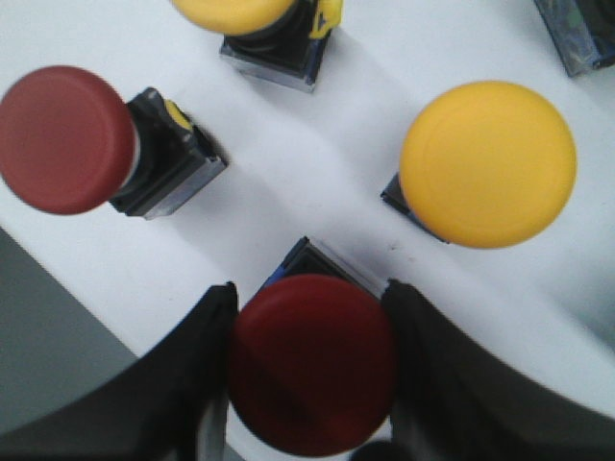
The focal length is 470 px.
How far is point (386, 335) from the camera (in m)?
0.104
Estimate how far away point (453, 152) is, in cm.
10.7
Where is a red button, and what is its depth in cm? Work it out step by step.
Pixel: (67, 130)
Endpoints: (67, 66), (67, 213)
Apparent size = 213 - 66 = 147 px
Physical size ≈ 3.7 cm
Depth = focal length * physical size / apparent size = 470 * 3.7 / 147 = 11.8 cm
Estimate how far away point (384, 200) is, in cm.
16.8
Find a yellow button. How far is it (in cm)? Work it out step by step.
Pixel: (487, 165)
Endpoints: (400, 164), (575, 164)
Apparent size = 575 - 400 = 175 px
Physical size ≈ 3.8 cm
Depth = focal length * physical size / apparent size = 470 * 3.8 / 175 = 10.2 cm
